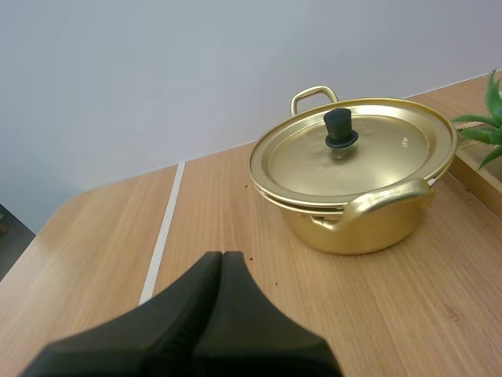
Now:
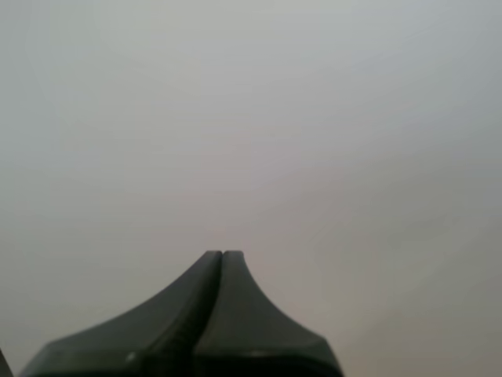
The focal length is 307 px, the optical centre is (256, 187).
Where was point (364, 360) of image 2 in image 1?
[323, 43]
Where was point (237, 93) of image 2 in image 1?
out of view
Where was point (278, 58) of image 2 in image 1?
out of view
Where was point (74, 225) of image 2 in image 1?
out of view
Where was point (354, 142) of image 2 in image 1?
out of view
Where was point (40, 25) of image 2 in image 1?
out of view
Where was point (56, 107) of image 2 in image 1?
out of view
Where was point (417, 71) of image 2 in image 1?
out of view
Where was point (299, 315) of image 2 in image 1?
out of view
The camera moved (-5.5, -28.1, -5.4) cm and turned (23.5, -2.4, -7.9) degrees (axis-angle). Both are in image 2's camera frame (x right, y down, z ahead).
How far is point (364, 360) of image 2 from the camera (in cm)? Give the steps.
Match in image 1: (323, 43)
Lens distortion: small
Without the rotation = (323, 43) rotated by (-23.5, 2.4, 7.9) degrees = (339, 187)
Parallax in y = 187 - 360 = -173 px
Pixels from centre = 187 - 187 = 0 px
Depth = (focal length * move down - pixels from centre * move ahead) / parallax = (307 * (-28.1) - 0 * (-5.4)) / (-173) = (-8626.7 - 0) / (-173) = -8626.7 / (-173) = 49.9 cm
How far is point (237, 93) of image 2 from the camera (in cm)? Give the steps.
Match in image 1: out of view, so can't triangulate
Estimated depth ≈ 39.8 cm
